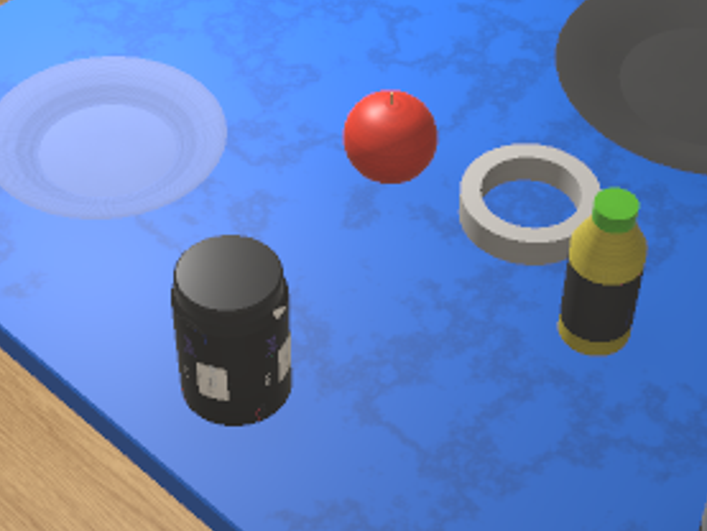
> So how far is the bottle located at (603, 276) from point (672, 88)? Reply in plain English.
Measured point to point, the bottle located at (603, 276) and point (672, 88) are 0.31 m apart.
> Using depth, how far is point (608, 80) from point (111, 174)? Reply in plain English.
The segment joining point (608, 80) and point (111, 174) has a length of 0.41 m.
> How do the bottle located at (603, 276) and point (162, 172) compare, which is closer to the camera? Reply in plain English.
Between the bottle located at (603, 276) and point (162, 172), the one that comes first in depth is the bottle located at (603, 276).
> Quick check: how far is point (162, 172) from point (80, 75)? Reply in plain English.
The estimated distance from point (80, 75) to point (162, 172) is 0.12 m.
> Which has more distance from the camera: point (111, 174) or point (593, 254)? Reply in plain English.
Of point (593, 254) and point (111, 174), the one with the larger depth is point (111, 174).
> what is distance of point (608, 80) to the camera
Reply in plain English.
In this image, the depth of point (608, 80) is roughly 1.35 m.
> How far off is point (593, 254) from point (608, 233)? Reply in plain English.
Point (593, 254) lies at a distance from point (608, 233) of about 0.02 m.
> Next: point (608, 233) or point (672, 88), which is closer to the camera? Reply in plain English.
Of point (608, 233) and point (672, 88), the one in front from the camera's view is point (608, 233).
